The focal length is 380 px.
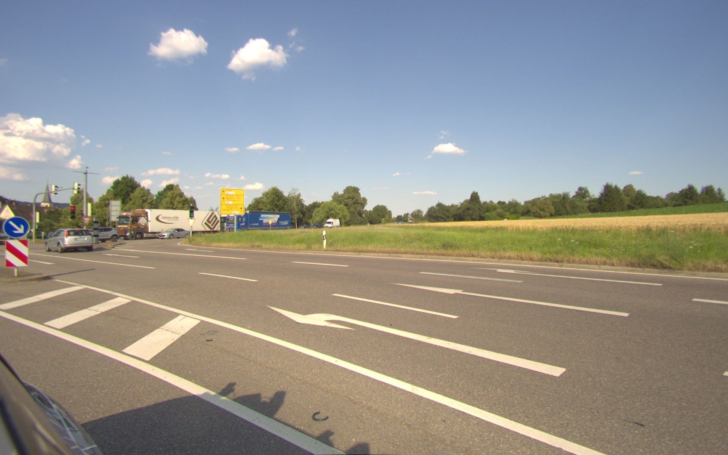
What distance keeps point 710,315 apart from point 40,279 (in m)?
15.2

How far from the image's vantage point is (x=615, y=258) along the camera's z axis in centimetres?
1082

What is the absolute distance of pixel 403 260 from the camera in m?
15.1

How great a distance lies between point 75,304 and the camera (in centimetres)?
740

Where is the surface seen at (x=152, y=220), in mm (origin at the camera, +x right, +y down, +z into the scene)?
(-27982, -785, 51524)

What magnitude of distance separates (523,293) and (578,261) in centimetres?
498

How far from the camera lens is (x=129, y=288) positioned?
9.25m

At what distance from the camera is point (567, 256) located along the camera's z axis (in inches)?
458

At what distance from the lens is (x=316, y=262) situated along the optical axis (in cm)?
1535

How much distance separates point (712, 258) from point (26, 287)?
713 inches

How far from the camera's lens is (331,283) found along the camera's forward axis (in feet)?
31.0

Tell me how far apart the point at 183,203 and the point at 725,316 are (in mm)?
75658

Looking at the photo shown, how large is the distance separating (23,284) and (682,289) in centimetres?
1622

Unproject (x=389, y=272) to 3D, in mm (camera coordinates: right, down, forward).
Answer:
(929, 1361, 11335)

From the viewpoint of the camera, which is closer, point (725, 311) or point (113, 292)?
point (725, 311)

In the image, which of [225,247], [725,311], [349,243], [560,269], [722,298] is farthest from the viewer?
[225,247]

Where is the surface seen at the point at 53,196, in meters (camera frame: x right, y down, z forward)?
(-33.37, -3.14, 41.44)

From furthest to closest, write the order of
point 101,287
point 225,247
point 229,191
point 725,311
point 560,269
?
point 229,191 > point 225,247 > point 560,269 > point 101,287 > point 725,311

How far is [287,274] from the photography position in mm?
11526

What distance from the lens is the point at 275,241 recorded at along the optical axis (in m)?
26.4

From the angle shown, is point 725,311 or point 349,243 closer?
point 725,311

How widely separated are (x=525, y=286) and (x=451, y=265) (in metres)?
4.54

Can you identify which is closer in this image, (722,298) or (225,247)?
(722,298)
